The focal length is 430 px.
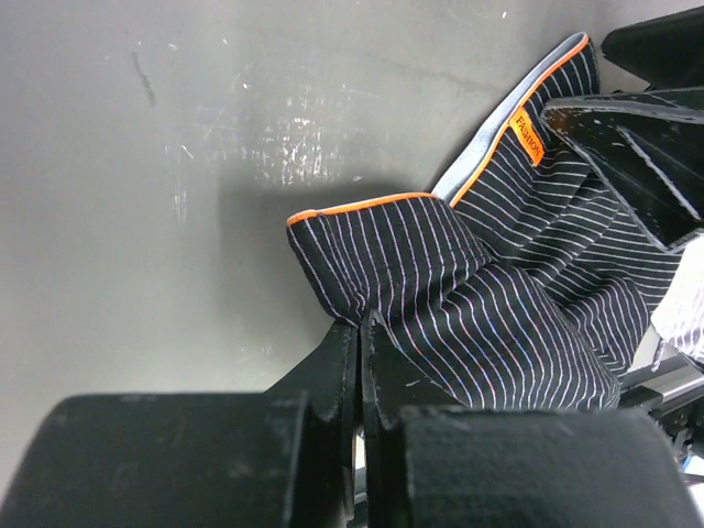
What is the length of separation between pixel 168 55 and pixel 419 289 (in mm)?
110

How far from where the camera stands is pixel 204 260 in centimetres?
14.3

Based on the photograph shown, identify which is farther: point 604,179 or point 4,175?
point 604,179

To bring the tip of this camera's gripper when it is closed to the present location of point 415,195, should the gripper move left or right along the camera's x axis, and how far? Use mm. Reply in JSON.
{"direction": "right", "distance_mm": 21}

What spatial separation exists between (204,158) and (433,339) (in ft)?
0.335

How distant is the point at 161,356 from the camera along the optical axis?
0.478 ft

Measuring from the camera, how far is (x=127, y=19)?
112mm

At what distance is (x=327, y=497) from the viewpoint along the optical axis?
59mm

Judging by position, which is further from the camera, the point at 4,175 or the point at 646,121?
the point at 646,121

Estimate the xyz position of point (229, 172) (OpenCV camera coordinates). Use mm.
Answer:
(-41, -30, 138)

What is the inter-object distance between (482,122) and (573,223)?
0.073 m

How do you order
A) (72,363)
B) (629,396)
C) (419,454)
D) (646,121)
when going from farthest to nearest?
1. (629,396)
2. (646,121)
3. (72,363)
4. (419,454)

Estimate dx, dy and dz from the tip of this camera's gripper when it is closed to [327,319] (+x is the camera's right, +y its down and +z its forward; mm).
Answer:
(-13, 3, 27)

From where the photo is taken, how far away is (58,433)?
3.3cm

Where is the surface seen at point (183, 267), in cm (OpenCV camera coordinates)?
(-5.7, 0.1, 14.0)

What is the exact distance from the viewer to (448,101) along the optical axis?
0.173 metres

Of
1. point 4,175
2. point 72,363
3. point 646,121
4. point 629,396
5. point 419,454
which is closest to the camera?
point 419,454

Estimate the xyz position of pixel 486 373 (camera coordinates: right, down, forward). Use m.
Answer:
(0.050, 0.042, 0.165)

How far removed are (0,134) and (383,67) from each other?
0.380 feet

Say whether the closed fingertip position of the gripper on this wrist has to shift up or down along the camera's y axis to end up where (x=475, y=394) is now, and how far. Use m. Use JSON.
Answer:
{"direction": "down", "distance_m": 0.030}

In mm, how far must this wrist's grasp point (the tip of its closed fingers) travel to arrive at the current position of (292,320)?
32

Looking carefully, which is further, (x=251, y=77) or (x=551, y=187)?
(x=551, y=187)

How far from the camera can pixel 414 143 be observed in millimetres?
171

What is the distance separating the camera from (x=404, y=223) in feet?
0.522

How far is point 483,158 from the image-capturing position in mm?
182

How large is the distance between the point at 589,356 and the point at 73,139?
0.691 feet

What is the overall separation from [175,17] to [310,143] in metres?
0.053
